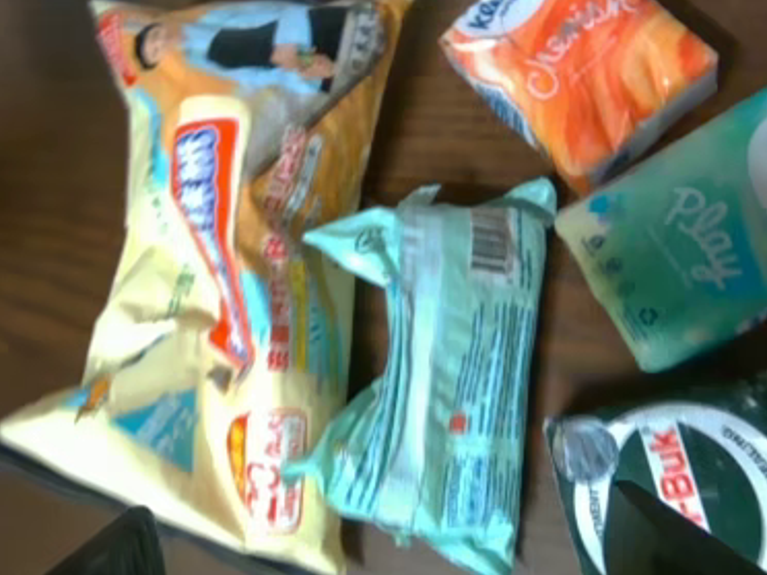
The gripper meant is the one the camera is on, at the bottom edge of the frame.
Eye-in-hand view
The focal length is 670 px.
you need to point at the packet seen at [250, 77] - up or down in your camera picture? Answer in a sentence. Per the wrist feed, pointing the jaws at the packet seen at [250, 77] needs a move up.
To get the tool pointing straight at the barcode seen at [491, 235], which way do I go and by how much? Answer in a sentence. The lateral and vertical move bringing the gripper in line with the barcode seen at [491, 235] is 3.8 centimetres to the right and 0.8 centimetres up.
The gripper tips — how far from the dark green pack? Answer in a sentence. Measured from the fingertips, the dark green pack is 11.7 centimetres away.
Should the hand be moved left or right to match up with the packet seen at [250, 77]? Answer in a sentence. With respect to the fingers, the packet seen at [250, 77] is located on the left.
